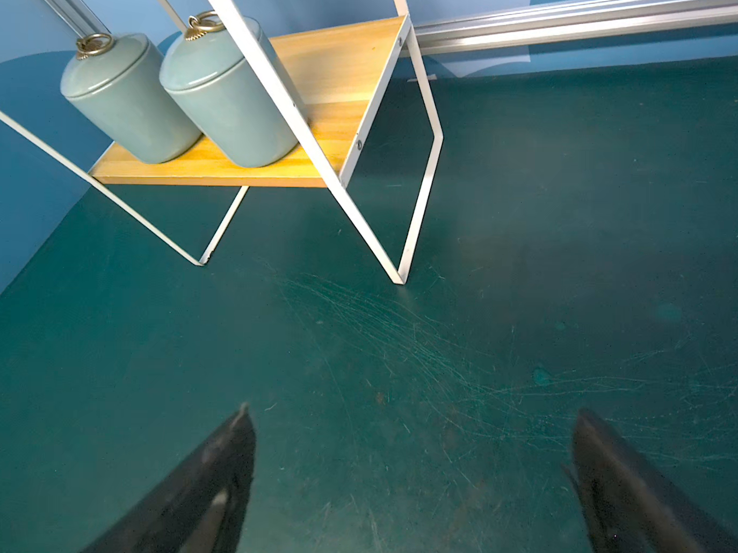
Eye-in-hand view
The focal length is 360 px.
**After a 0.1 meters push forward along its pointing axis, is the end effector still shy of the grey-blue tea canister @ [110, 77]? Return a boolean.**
true

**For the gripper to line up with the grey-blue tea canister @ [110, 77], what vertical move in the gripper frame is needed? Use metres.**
Just 0.066 meters up.

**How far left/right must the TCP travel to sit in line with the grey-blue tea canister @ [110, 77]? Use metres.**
I'd say 0.230 meters to the left.

